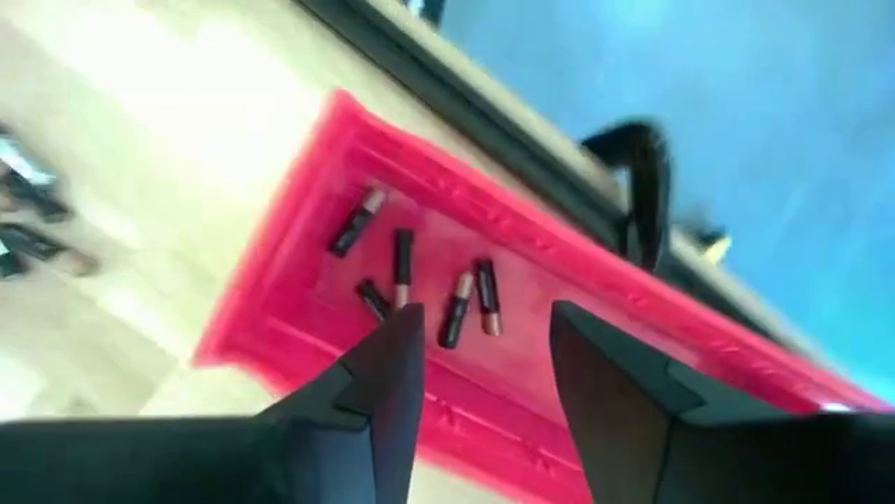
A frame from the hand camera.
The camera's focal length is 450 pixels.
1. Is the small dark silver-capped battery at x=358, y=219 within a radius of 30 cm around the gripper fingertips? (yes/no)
Yes
